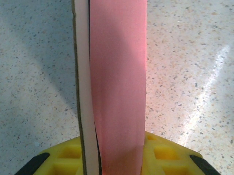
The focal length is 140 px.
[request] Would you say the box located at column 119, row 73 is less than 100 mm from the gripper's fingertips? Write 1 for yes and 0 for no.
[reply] 1
